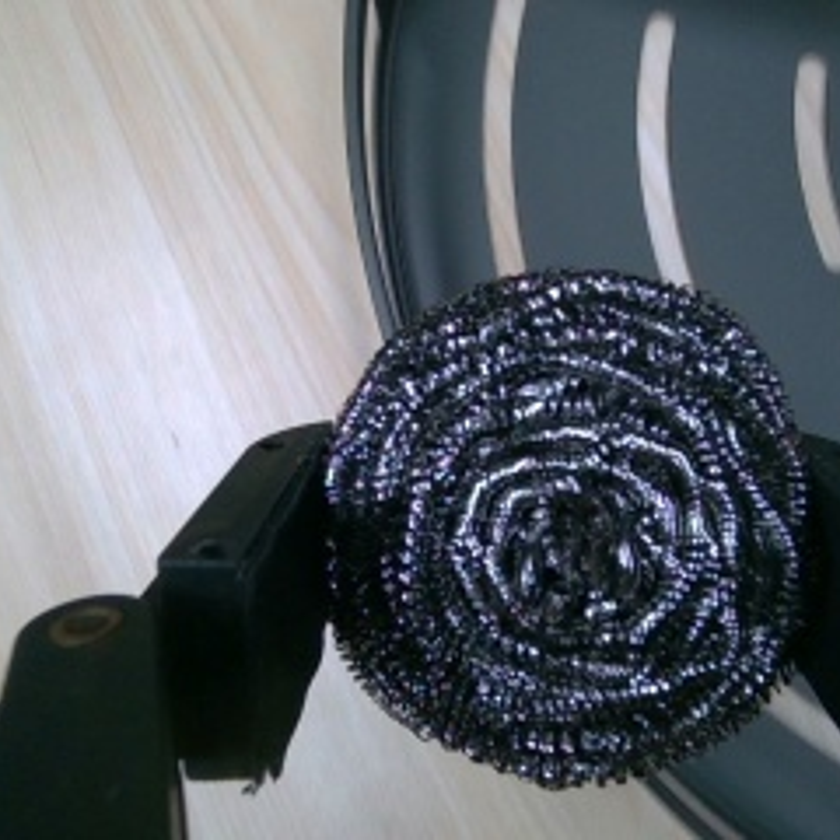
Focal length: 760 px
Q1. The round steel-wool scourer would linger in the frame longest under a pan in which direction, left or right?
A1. Right

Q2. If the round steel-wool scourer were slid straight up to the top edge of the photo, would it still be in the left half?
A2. No

